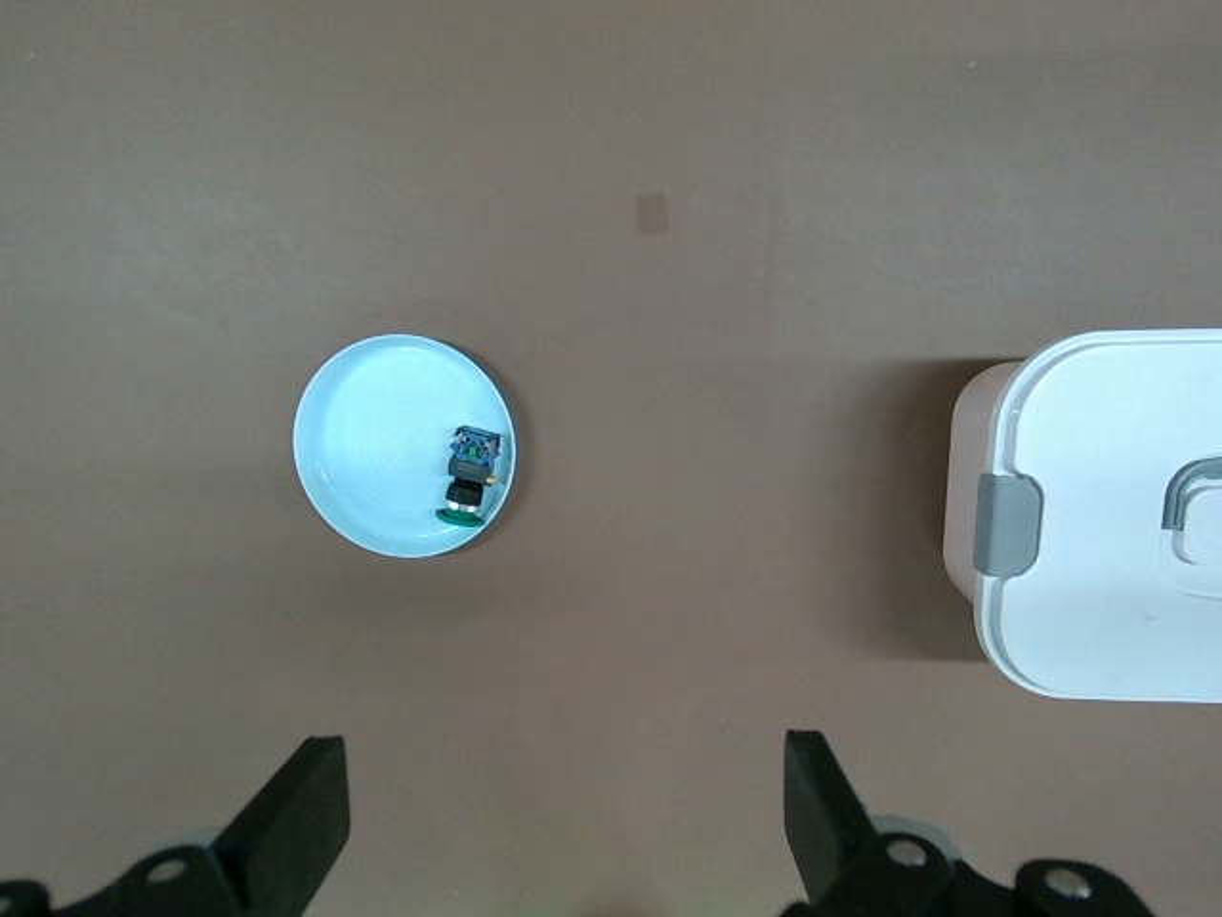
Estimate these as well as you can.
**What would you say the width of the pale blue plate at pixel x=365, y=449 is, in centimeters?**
~18.5 cm

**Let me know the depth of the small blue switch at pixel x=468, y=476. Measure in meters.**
~0.591 m

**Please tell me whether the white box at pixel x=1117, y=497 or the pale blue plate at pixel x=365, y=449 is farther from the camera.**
The pale blue plate

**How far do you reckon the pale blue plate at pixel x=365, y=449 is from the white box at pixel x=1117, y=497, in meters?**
~0.545 m

